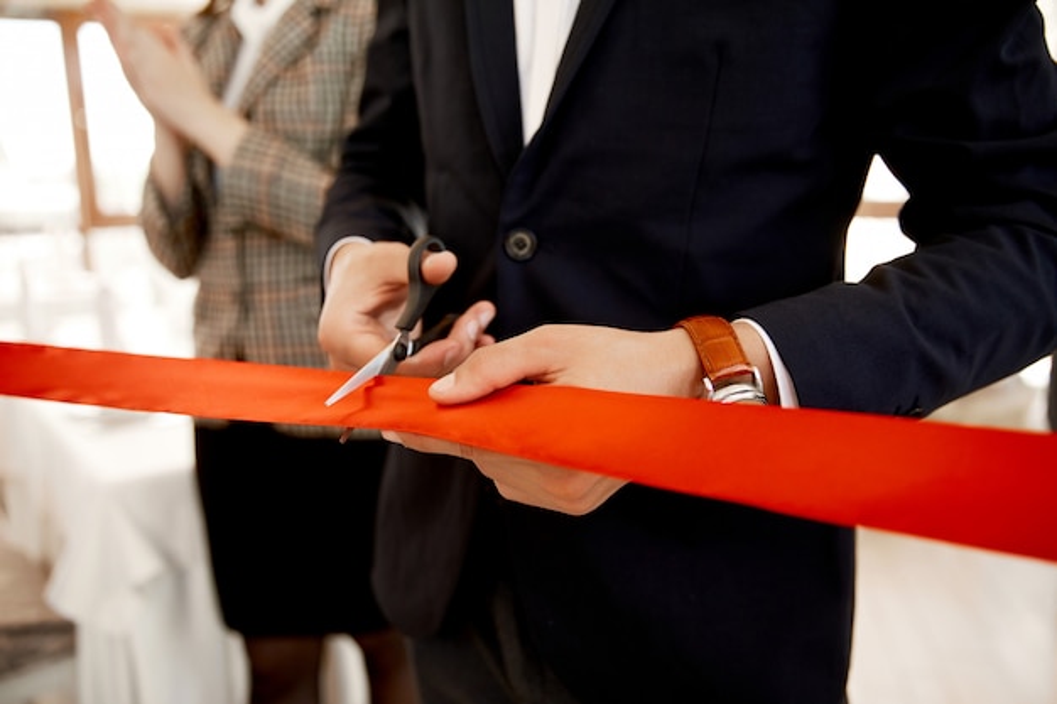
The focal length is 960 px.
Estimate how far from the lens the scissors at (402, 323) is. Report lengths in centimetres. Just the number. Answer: 60.1
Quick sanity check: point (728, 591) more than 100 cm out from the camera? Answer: No
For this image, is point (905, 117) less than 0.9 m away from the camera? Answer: Yes
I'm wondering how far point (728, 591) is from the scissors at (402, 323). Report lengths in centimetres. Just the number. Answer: 28.4
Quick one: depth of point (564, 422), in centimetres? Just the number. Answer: 48.6
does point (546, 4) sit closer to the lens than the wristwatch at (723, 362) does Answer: No
